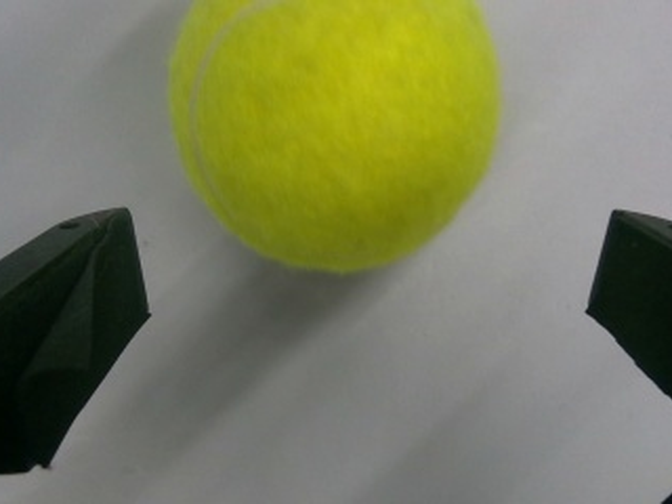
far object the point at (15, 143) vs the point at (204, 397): The point at (204, 397).
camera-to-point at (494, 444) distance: 16.4 centimeters.
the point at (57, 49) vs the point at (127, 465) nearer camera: The point at (57, 49).
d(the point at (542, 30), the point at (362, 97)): 9.5 centimeters.
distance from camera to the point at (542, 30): 13.4 centimeters.
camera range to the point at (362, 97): 7.2 centimeters.
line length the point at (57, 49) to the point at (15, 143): 2.7 centimeters.
